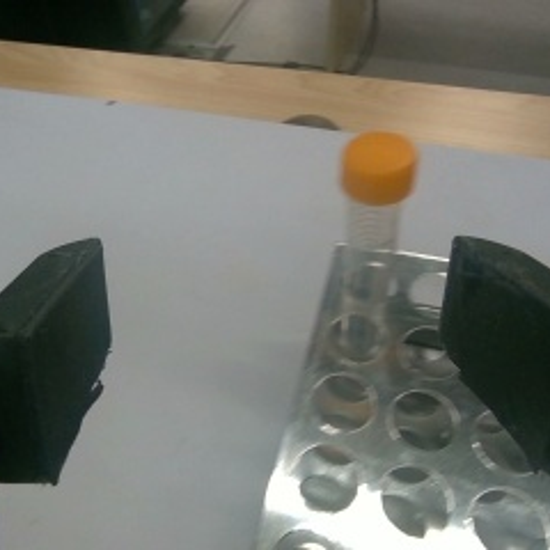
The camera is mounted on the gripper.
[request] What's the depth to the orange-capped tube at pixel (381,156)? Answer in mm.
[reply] 135 millimetres
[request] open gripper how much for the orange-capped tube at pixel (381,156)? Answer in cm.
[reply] 1.8 centimetres
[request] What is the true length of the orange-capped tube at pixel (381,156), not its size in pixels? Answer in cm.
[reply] 3.7 centimetres
